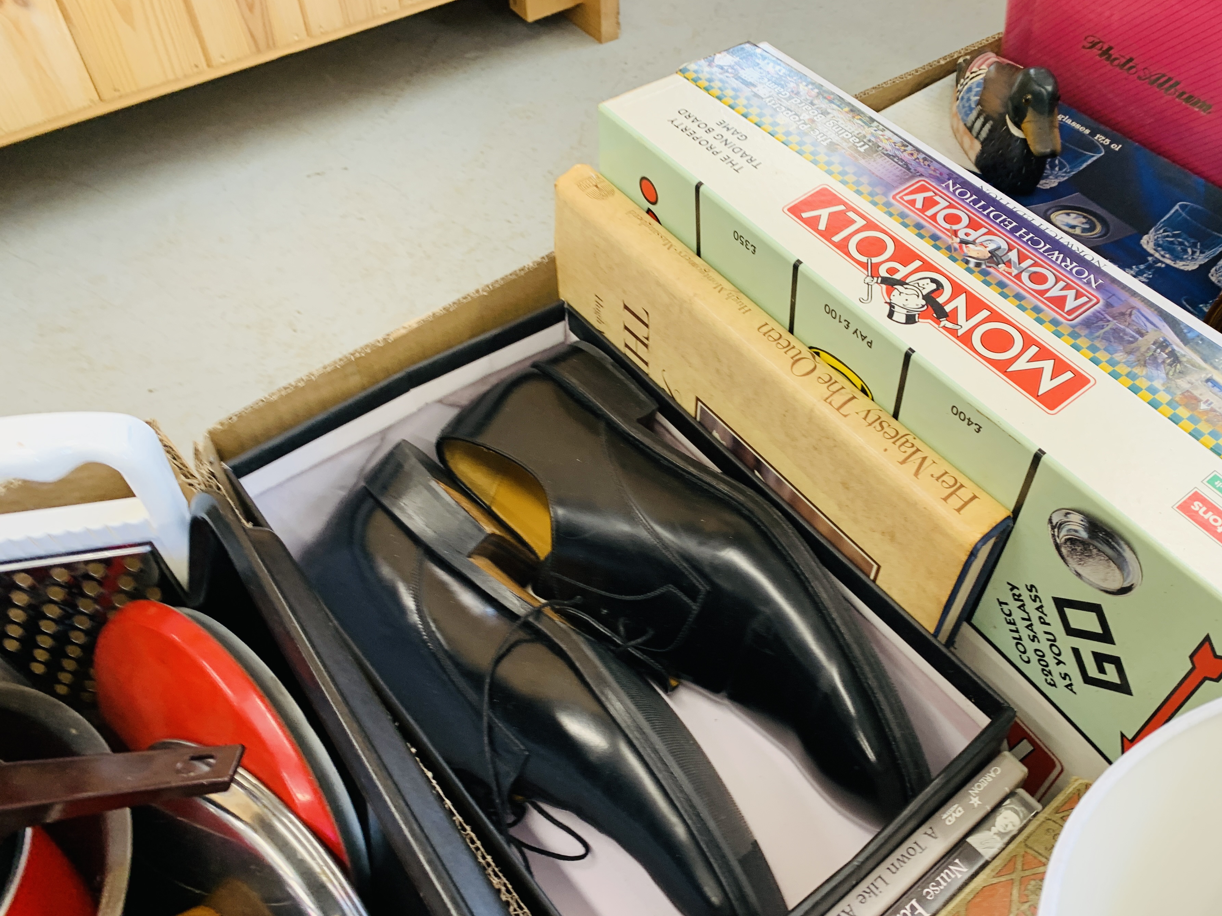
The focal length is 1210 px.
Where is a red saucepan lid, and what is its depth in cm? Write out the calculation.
Position in the image: (200, 705)
Edges: (106, 628), (347, 860)
Size in pixels = √((347 − 106)² + (860 − 628)²) = 335 px
True size ≈ 14.6 cm
Distance = focal length × true size ÷ size in pixels = 1210 × 14.6 ÷ 335 = 52.7 cm
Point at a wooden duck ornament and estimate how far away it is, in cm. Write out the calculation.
Position in the image: (1005, 120)
Edges: (985, 52), (1027, 192)
Size in pixels = √((1027 − 985)² + (192 − 52)²) = 146 px
True size ≈ 9.4 cm
Distance = focal length × true size ÷ size in pixels = 1210 × 9.4 ÷ 146 = 77.9 cm
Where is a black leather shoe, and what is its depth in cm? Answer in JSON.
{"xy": [532, 691], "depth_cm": 60.7}
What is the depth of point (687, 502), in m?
0.65
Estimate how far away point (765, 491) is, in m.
0.67
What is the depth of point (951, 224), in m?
0.62
